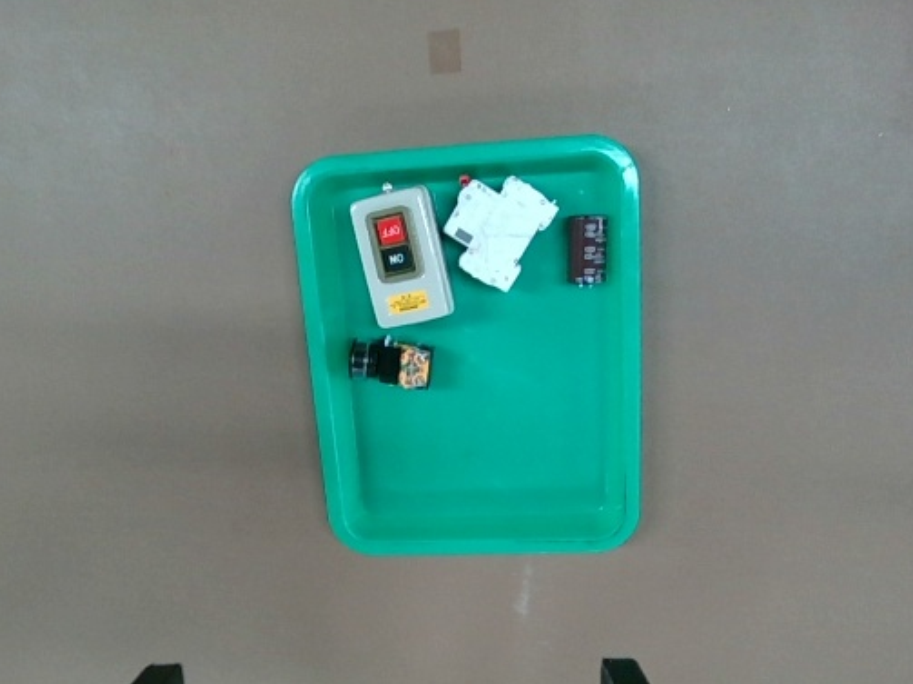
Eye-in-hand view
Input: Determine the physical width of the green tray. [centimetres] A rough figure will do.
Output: 26 centimeters
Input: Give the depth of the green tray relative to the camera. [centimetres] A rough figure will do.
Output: 61 centimeters
